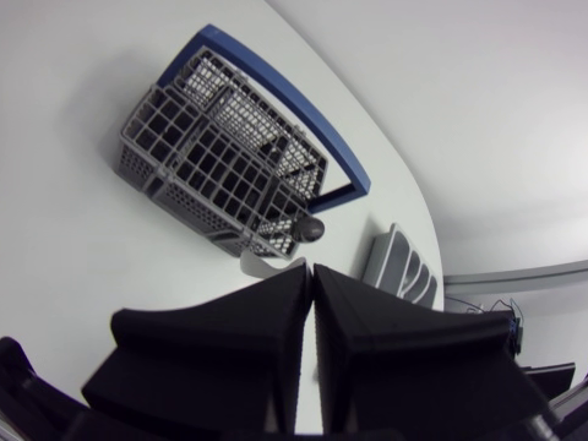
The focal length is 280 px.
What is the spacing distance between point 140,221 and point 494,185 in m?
0.91

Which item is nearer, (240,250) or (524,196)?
(240,250)

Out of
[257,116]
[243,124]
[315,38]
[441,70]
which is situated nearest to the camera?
[243,124]

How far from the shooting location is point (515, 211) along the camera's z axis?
2.410 ft

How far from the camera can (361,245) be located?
0.57 meters

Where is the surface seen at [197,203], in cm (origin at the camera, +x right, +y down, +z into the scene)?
(-9.6, -1.5, 26.6)

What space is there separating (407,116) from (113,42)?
677mm

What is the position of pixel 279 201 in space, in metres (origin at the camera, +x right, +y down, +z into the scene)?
(-0.016, -0.021, 0.304)

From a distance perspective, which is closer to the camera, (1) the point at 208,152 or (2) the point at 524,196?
(1) the point at 208,152

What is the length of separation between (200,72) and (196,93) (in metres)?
0.03

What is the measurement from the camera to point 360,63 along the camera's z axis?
56.7cm

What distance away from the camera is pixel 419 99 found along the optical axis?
0.59 meters

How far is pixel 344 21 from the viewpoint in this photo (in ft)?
1.59

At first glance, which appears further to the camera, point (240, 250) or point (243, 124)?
point (240, 250)

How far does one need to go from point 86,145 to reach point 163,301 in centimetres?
21.9

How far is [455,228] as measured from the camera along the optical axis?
94.9 centimetres

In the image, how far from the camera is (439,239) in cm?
104.7

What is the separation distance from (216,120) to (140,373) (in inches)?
10.12

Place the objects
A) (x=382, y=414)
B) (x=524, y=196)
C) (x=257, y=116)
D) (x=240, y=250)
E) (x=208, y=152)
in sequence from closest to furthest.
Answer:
(x=382, y=414)
(x=208, y=152)
(x=257, y=116)
(x=240, y=250)
(x=524, y=196)

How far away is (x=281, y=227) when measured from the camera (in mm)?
301

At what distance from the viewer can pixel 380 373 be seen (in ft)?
0.13

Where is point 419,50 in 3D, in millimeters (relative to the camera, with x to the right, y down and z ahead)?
(271, -367, 477)

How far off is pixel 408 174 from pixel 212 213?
66.1cm
